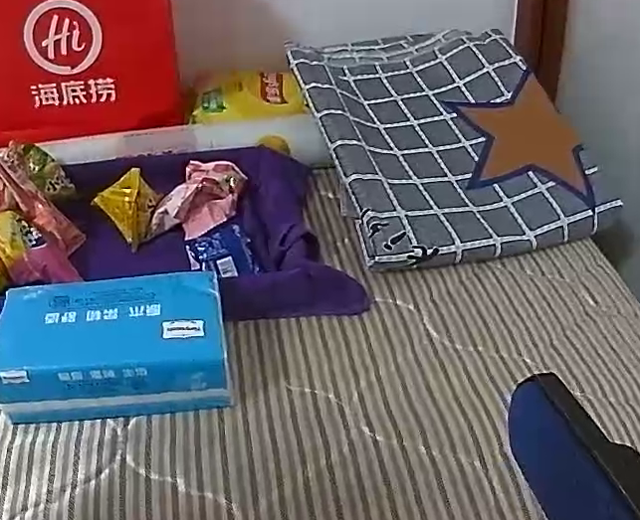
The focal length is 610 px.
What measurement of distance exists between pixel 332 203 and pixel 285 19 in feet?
0.875

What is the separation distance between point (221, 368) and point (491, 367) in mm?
196

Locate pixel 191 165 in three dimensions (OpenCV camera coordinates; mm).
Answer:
(-125, -92, 588)

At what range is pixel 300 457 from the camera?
1.221 ft

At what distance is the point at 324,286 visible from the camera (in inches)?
18.41

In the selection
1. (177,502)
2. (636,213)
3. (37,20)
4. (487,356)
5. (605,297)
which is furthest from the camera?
(636,213)

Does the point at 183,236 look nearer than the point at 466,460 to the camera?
No

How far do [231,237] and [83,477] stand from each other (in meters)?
0.227

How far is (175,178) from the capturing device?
0.598 m

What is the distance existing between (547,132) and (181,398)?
17.40 inches

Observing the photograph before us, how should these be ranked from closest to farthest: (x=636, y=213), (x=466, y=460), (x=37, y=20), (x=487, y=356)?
(x=466, y=460) → (x=487, y=356) → (x=37, y=20) → (x=636, y=213)

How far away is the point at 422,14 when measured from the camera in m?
0.734

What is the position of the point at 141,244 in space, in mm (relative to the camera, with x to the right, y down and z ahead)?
(-157, -13, 529)

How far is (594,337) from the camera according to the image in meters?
0.455

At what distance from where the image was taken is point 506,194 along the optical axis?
22.03 inches

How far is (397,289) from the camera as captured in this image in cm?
49.7

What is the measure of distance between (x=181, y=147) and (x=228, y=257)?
17.1 centimetres

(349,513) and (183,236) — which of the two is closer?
(349,513)

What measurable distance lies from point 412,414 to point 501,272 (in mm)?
175

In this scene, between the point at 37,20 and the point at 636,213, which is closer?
the point at 37,20

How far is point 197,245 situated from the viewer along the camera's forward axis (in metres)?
0.489

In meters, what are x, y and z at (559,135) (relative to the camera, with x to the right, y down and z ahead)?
(0.248, -0.121, 0.588)

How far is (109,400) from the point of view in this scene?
372mm
